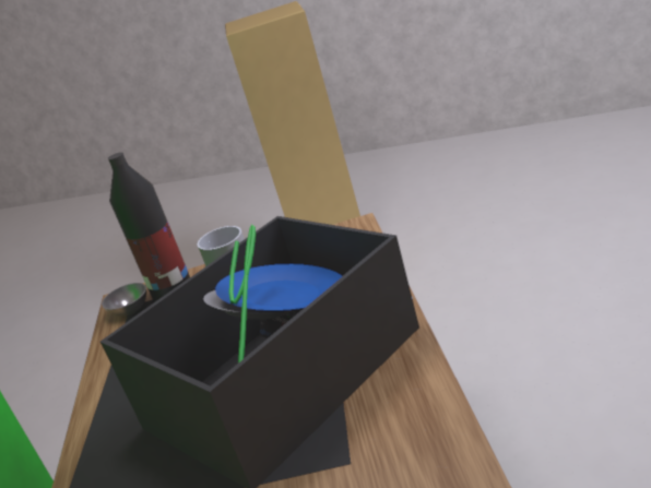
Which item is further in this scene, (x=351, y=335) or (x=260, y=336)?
(x=260, y=336)

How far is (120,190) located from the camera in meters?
1.35

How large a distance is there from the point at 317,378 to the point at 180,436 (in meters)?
0.21

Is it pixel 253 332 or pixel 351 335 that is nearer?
pixel 351 335

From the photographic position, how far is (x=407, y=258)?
8.735ft

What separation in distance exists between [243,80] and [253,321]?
1175 mm

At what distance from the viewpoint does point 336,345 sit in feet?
3.39

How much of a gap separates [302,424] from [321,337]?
0.395 feet

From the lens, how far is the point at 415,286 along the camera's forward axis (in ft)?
8.15

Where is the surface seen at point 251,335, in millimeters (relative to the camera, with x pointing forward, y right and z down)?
(1259, -126, 157)

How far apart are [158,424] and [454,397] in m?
0.42

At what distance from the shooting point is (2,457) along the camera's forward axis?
1578mm

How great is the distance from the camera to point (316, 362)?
100.8 cm

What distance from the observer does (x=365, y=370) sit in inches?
42.87

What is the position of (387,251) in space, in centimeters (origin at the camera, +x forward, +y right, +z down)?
(108.7, 9.0, 1.1)

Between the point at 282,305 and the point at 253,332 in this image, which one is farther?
the point at 253,332

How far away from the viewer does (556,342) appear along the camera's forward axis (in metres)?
2.05

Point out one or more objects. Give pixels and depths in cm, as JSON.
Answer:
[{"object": "bottle", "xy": [145, 228], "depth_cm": 138.0}, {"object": "plate", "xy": [280, 286], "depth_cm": 114.8}, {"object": "bowl", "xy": [123, 298], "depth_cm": 150.7}]
